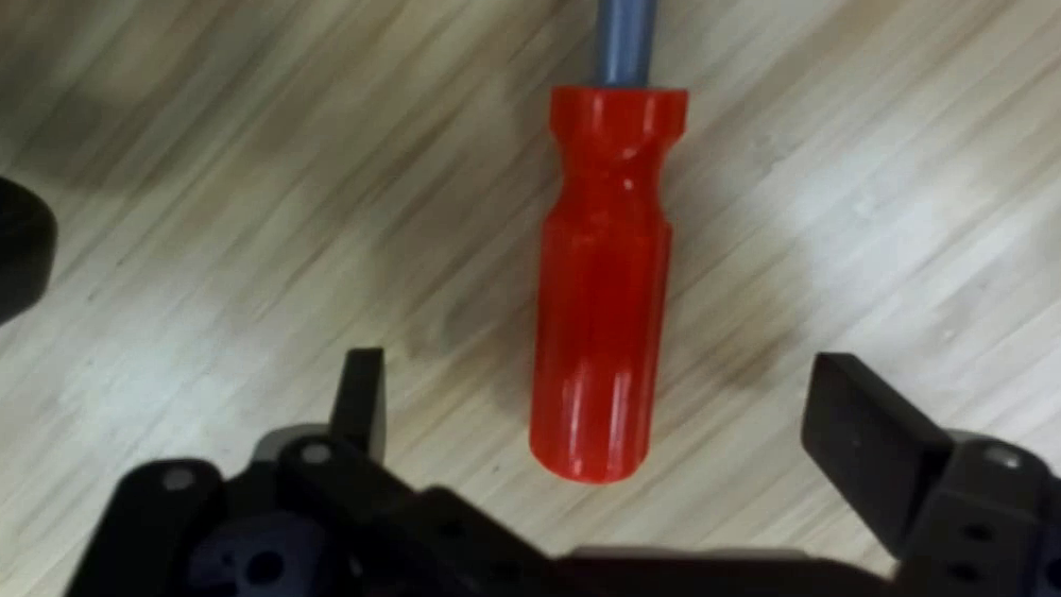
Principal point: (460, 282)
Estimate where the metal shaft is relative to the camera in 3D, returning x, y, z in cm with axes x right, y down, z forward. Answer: (3.0, -4.2, 14.3)
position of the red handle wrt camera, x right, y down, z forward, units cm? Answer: (2.9, -2.8, 13.9)
